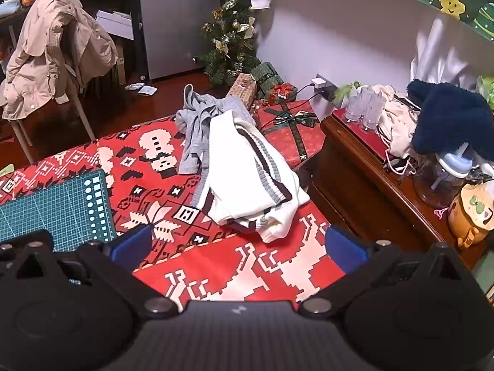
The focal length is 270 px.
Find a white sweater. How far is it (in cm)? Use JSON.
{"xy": [249, 191], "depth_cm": 37.0}
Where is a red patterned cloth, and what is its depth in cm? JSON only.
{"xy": [197, 259], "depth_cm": 35.9}
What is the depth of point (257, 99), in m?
1.227
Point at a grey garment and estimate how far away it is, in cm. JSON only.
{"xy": [193, 119], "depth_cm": 46.3}
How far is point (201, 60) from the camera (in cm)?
155.8
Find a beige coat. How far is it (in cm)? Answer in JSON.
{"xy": [39, 73], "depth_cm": 77.7}
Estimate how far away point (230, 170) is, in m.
0.389
